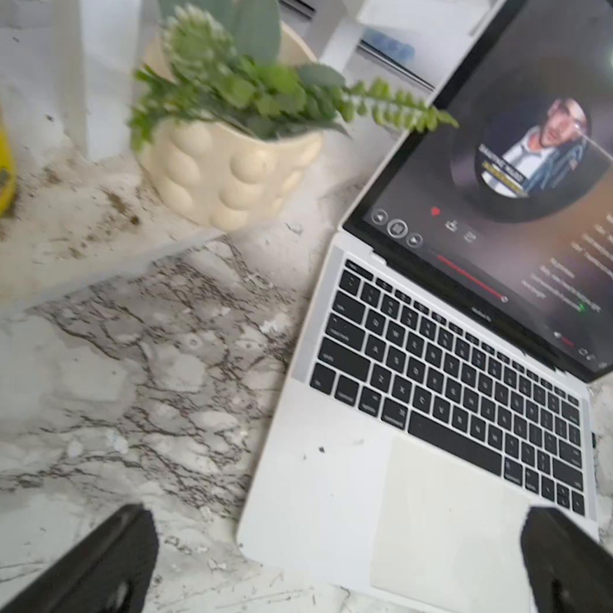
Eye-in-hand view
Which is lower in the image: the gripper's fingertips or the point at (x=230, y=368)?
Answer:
the gripper's fingertips
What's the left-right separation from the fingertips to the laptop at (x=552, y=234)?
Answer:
right by 15.4 centimeters
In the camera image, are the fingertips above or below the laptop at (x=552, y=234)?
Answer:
below
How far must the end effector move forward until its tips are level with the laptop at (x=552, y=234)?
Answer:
20.9 centimeters
